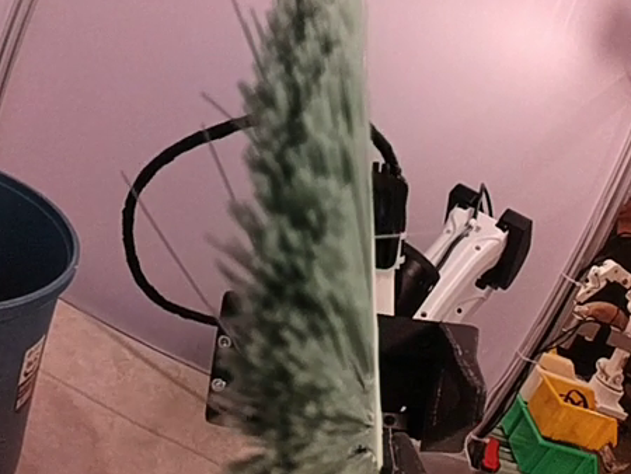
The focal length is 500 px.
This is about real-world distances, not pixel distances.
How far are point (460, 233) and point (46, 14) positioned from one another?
2.454 feet

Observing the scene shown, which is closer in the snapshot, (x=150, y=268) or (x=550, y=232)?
(x=550, y=232)

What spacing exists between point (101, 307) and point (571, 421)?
33.76 inches

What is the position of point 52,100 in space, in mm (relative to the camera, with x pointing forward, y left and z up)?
(739, 449, 224)

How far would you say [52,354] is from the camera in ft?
1.99

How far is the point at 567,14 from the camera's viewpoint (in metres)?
0.65

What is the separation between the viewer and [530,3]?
0.65 metres

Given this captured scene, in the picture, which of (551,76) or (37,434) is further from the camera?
(551,76)

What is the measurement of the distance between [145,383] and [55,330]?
0.16 m

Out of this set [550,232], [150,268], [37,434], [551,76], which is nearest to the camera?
[37,434]

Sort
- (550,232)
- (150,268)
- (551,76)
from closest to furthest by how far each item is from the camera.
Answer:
(551,76), (550,232), (150,268)

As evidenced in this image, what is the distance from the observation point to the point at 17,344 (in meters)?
0.28

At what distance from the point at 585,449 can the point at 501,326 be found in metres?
0.32

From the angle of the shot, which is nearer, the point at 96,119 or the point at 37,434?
the point at 37,434

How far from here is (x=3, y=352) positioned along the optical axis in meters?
0.27

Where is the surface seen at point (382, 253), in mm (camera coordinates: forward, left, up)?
(254, -34, -8)

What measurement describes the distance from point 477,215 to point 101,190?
0.59 metres

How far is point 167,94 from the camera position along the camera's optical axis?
2.370 feet

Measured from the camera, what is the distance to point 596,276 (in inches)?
28.43

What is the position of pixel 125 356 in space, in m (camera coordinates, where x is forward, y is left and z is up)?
(0.685, 0.281, -0.179)

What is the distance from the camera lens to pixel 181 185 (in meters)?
0.76

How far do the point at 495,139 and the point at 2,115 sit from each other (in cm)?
84.4

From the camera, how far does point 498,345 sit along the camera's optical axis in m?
0.79
